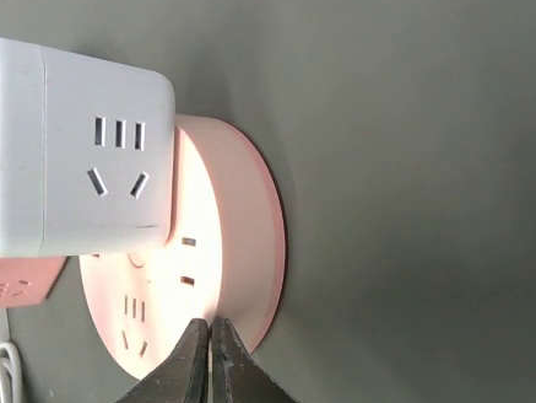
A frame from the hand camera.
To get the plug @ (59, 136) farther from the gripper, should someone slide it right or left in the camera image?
Left.
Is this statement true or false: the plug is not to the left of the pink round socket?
False.
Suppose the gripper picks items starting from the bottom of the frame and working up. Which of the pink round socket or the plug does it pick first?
The pink round socket.
